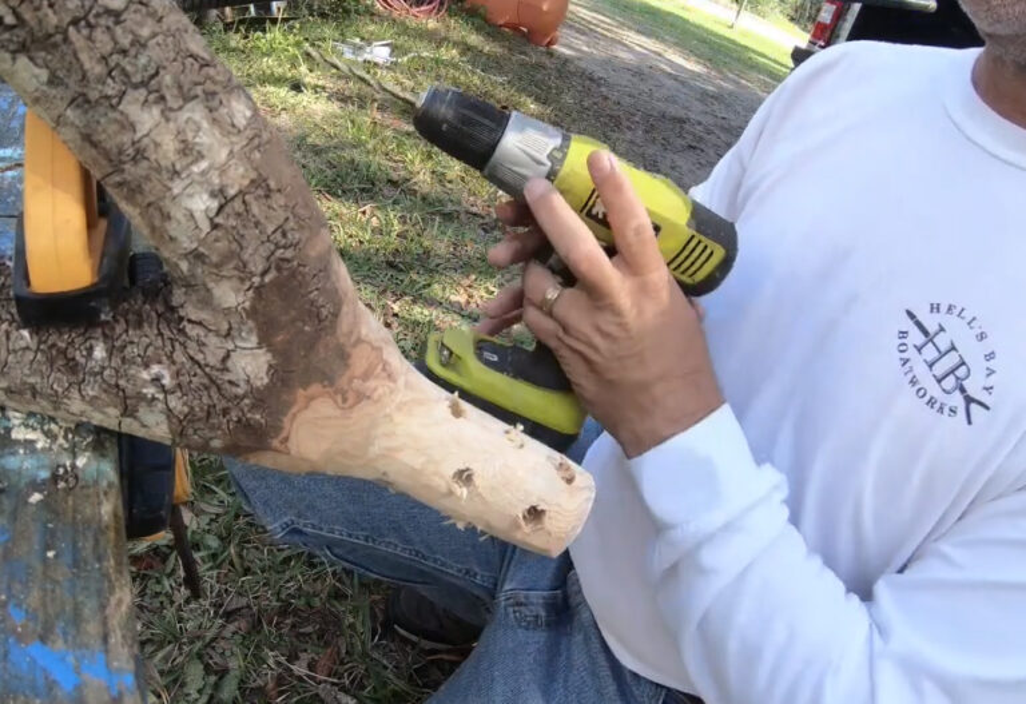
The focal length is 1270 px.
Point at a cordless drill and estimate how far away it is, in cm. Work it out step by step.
Pixel: (568, 172)
Edge pixels: (541, 440), (557, 127)
Apparent span = √((557 - 541)² + (440 - 127)²) = 313 px
Real span ≈ 19.0 cm
Depth = focal length · real span / apparent span = 1270 · 19.0 / 313 = 77.1 cm
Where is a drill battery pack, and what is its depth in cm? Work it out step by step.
Pixel: (506, 384)
Edge pixels: (428, 341), (583, 424)
Apparent span = √((583 - 428)² + (424 - 341)²) = 176 px
Real span ≈ 11.1 cm
Depth = focal length · real span / apparent span = 1270 · 11.1 / 176 = 80.1 cm
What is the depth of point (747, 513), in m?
0.693
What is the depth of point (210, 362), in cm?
61.4
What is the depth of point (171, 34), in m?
0.559
